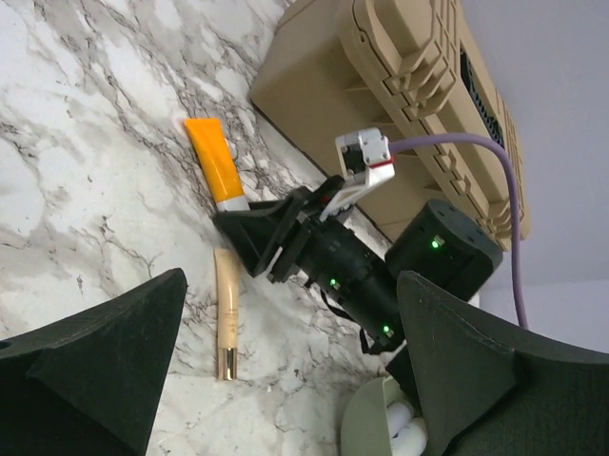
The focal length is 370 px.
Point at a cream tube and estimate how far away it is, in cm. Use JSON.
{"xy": [226, 261], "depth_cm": 38.2}
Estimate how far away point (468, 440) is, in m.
0.085
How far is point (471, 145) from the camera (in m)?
0.433
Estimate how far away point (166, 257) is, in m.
0.338
